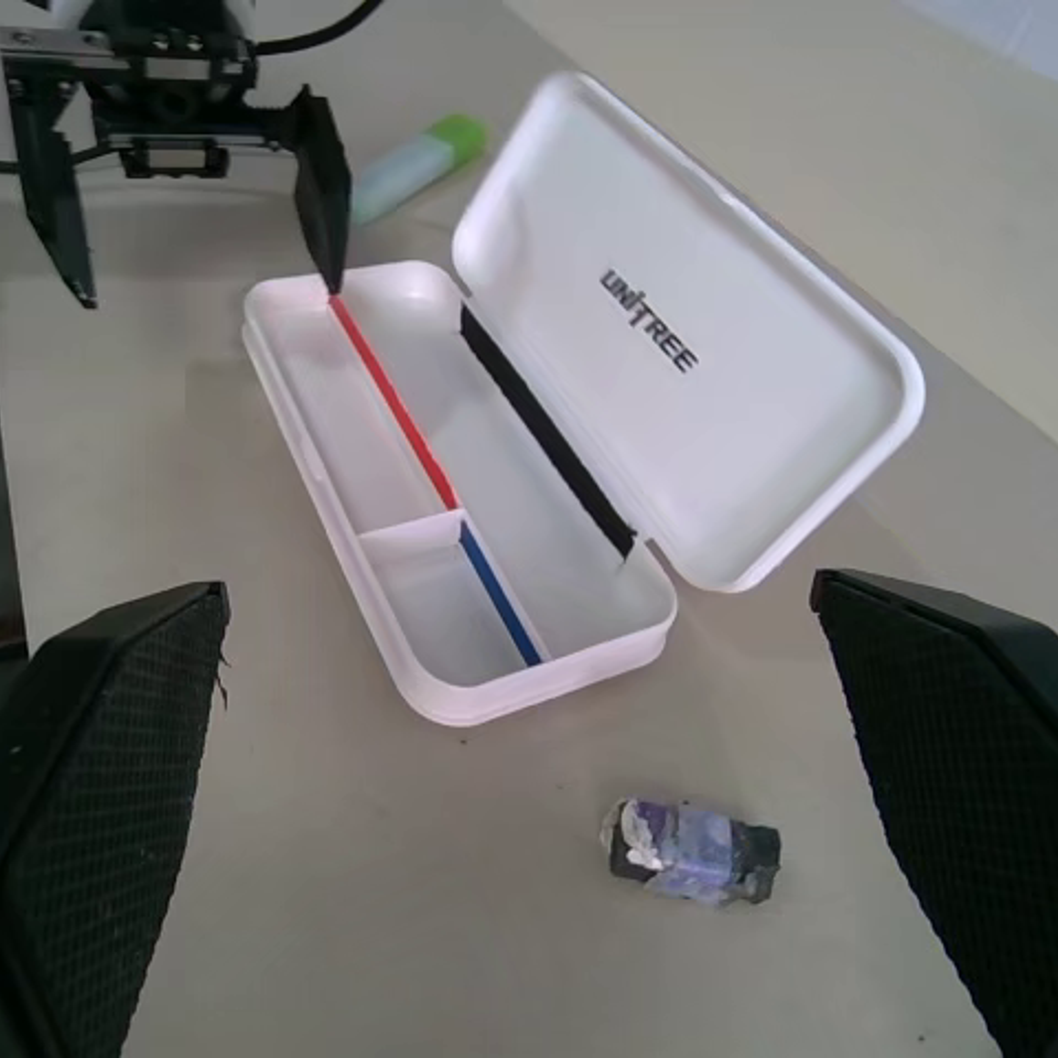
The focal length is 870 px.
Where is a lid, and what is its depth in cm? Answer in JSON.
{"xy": [728, 395], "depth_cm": 26.0}
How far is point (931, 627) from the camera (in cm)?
8.0
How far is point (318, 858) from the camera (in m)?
0.219
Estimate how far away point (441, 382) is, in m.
0.347
